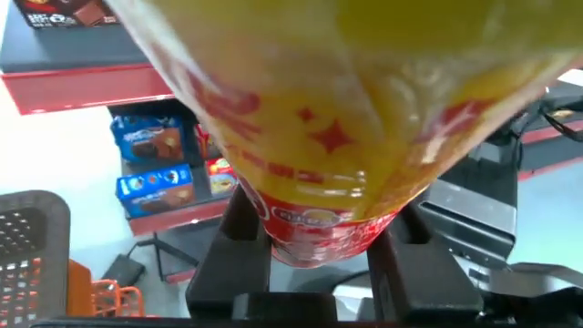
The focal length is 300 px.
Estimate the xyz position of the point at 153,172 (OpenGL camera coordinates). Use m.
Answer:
(-0.279, -0.010, -0.603)

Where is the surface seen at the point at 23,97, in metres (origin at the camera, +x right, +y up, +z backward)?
(-0.257, 0.067, -0.283)

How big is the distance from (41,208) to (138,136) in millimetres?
397

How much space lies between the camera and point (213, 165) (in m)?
0.66

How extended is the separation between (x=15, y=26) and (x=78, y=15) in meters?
0.06

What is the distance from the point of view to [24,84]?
27.7 centimetres

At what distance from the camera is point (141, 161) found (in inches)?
26.45

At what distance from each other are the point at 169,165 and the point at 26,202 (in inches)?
16.64

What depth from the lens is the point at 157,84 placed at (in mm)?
325

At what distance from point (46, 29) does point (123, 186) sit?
336mm

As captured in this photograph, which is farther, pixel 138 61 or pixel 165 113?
pixel 165 113

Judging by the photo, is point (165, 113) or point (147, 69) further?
point (165, 113)

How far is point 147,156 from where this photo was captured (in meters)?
0.67

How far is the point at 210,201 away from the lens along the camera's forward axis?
0.66 metres

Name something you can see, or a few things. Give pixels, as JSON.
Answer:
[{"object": "canister", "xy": [346, 118]}]

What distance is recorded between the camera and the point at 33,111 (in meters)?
0.29

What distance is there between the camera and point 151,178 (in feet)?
1.97
